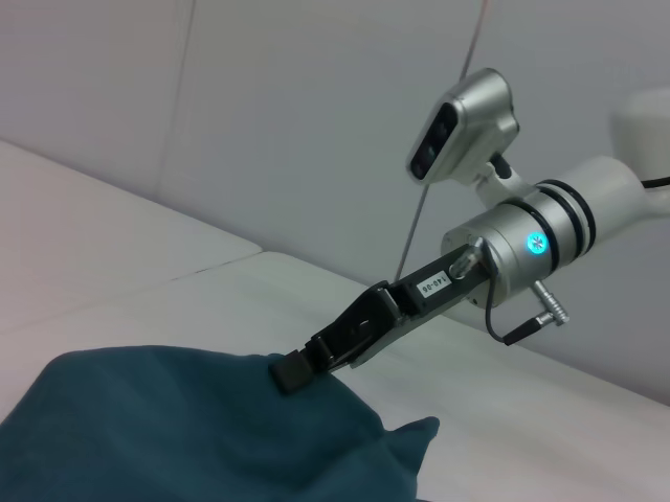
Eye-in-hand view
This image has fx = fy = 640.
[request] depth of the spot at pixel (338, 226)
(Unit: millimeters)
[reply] 834
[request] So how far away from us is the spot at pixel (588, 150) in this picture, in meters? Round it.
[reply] 0.72
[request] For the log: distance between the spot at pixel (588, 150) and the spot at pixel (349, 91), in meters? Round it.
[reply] 0.29
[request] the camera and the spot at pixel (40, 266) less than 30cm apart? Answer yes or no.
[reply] no
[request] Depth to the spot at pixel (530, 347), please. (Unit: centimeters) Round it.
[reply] 76
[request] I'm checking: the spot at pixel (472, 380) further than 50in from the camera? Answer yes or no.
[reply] no
